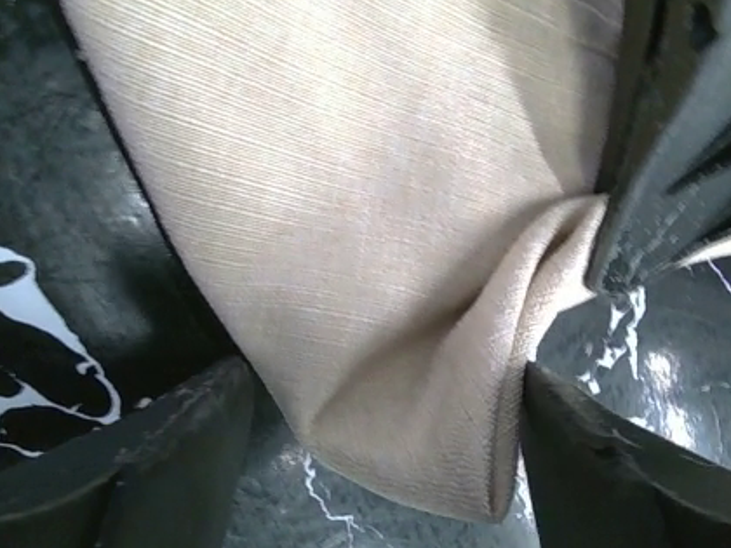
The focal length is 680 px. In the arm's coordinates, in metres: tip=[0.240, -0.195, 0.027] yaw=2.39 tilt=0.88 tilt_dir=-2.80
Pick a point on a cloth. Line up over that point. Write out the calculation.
Cloth: pixel (354, 70)
Going straight down, the gripper lands at: (379, 377)
Offset right in the picture ≈ -0.003 m
Offset up in the picture ≈ 0.067 m
Picture right, in the arm's axes = (cos(yaw), sin(yaw)) = (cos(2.39), sin(2.39)) = (-0.731, 0.683)
Picture up, in the arm's axes = (-sin(yaw), cos(yaw)) = (-0.683, -0.731)
Move = offset right * picture right + offset up * picture up = -0.003 * (-0.731, 0.683) + 0.067 * (-0.683, -0.731) = (-0.044, -0.051) m
New position = tip + move = (0.240, -0.195) + (-0.044, -0.051) = (0.196, -0.246) m
Length of the move = sqrt((-0.044)^2 + (-0.051)^2) = 0.067 m
Lined up already (within 0.02 m)? 0.067 >= 0.02, so no
